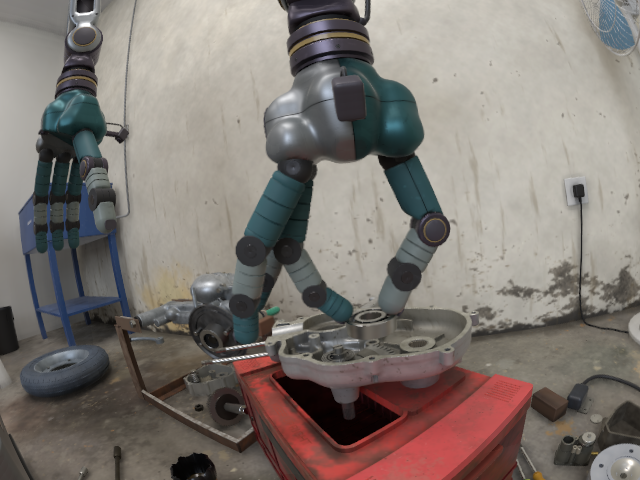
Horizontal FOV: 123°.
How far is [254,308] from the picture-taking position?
265 millimetres

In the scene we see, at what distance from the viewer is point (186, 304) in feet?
2.401

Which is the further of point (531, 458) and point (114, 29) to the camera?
point (114, 29)

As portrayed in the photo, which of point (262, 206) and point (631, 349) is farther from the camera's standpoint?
point (631, 349)

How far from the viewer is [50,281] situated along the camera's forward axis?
1.611 m

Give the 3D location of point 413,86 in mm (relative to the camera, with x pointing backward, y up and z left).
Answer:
(-835, 489, -298)

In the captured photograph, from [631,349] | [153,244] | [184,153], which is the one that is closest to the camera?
[631,349]

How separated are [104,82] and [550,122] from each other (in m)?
2.457

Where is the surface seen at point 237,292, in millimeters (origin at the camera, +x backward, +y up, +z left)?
(-262, -48, 75)

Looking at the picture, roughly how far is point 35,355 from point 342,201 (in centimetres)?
181.0

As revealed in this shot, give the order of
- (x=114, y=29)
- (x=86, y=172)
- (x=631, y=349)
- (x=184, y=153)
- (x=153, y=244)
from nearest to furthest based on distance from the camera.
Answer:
(x=86, y=172)
(x=631, y=349)
(x=184, y=153)
(x=153, y=244)
(x=114, y=29)

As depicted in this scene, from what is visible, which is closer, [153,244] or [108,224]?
[108,224]

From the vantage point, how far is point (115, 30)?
1.439m

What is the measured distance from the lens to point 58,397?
65.3 centimetres

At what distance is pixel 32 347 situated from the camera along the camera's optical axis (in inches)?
45.17

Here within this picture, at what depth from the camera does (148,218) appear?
135.2 centimetres

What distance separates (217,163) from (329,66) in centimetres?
102.8

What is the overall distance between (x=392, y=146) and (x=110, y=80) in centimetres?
214.2

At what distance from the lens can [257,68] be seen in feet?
3.391

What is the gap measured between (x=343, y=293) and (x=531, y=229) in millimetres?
651

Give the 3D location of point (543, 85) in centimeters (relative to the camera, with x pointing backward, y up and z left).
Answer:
(-67.0, 48.9, -70.7)

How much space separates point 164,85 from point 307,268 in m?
1.473

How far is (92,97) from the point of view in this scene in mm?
339
